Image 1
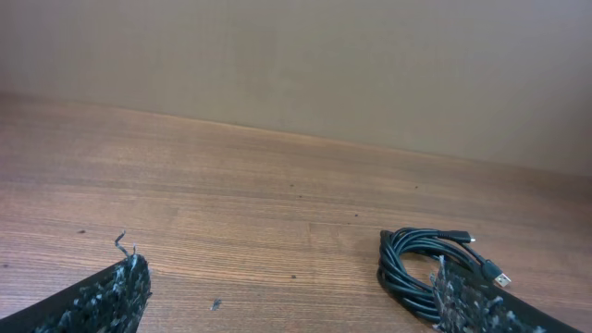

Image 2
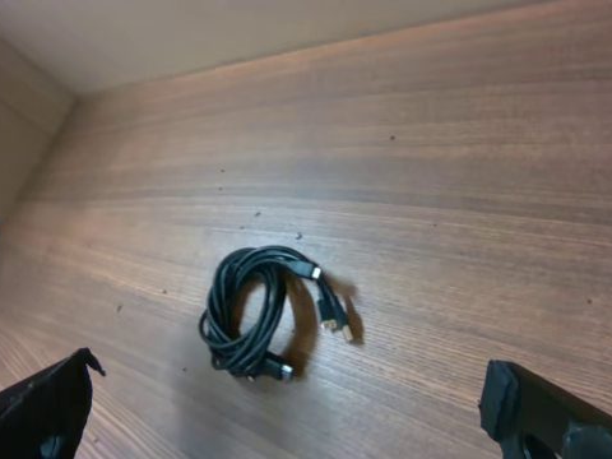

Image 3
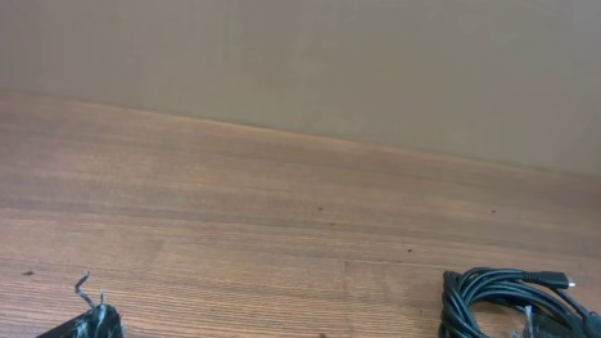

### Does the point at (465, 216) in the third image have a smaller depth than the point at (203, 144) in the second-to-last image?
yes

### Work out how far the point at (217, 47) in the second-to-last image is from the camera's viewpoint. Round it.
64 centimetres

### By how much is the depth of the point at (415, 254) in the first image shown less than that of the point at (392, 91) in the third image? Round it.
23 centimetres

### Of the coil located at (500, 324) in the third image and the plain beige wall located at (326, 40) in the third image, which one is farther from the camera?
the plain beige wall

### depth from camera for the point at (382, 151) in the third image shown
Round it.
62 centimetres

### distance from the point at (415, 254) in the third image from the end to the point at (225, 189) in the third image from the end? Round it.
26 centimetres

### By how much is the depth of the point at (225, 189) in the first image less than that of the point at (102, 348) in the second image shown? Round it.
9 centimetres

